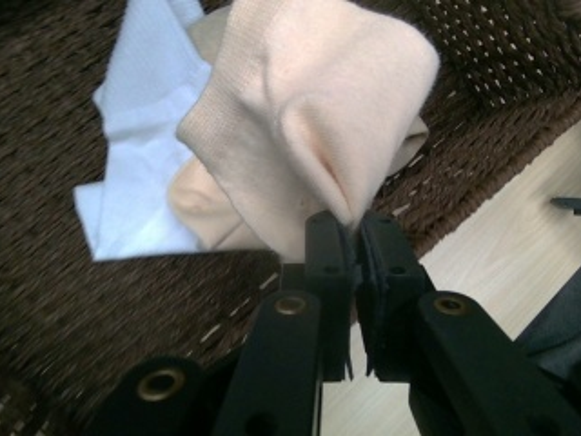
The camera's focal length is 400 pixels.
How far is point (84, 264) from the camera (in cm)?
25.1
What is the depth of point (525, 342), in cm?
48.0
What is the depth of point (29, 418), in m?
0.218
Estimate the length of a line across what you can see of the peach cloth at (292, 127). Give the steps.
Actual size ≈ 6.5 cm
Edges: (194, 107), (398, 150)
Size in the image = √((398 − 194)² + (150 − 107)²) = 208 px
